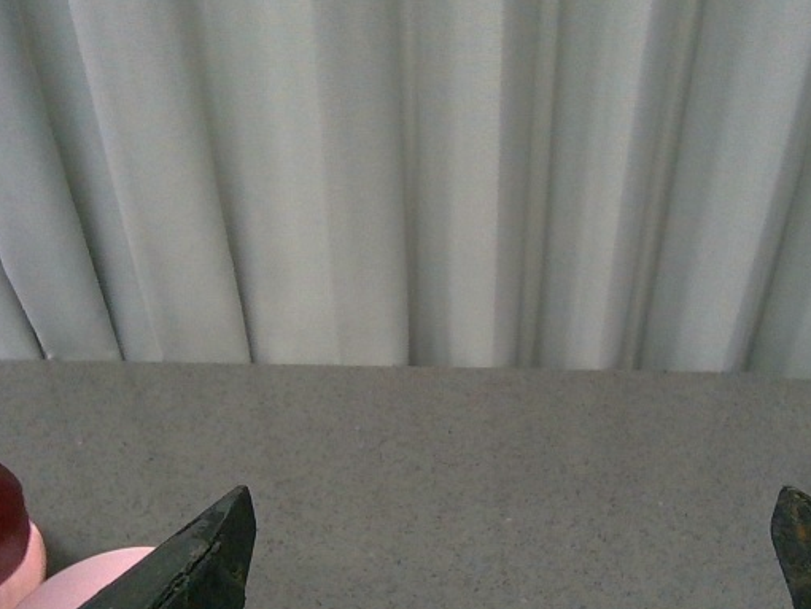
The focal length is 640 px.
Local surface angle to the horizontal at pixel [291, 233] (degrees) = 90 deg
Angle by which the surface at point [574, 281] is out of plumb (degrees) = 0 deg
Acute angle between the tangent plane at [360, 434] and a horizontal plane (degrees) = 0 deg
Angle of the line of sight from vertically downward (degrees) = 64 deg
